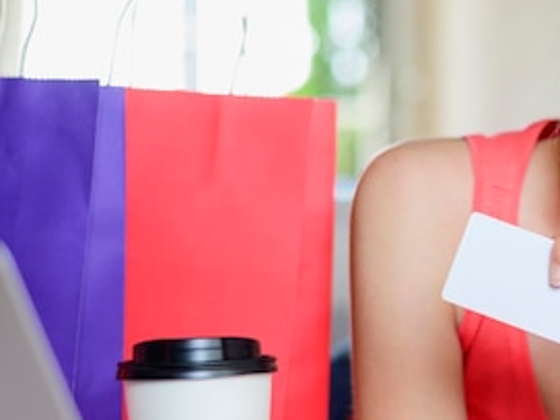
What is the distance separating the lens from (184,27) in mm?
3443

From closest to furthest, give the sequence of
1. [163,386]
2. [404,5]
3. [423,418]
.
[163,386] < [423,418] < [404,5]

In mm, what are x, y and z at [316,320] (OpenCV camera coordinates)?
(33, 102, 1390)

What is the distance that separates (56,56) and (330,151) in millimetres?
1833

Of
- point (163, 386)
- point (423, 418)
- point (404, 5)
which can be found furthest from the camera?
point (404, 5)

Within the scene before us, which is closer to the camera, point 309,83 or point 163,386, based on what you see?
point 163,386

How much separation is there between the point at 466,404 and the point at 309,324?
163 mm

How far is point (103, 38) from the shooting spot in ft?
10.6

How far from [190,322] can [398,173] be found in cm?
22

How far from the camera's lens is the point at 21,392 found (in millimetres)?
574

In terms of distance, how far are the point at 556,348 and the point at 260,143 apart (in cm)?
32

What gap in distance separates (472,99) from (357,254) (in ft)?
7.78

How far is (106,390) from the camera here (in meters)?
1.31

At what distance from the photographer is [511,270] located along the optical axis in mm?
930

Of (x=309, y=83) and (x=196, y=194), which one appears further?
(x=309, y=83)

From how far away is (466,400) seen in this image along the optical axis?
1.34 m

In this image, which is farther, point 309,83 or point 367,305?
point 309,83

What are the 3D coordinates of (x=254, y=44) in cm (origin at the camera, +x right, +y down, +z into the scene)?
(-6, -42, 382)

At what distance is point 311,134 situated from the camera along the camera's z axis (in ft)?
4.52

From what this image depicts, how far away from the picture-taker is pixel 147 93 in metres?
1.32

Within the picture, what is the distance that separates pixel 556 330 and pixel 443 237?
348 mm

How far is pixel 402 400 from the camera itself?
1232 millimetres

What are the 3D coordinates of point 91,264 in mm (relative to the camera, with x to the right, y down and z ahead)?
(-158, 46, 1284)
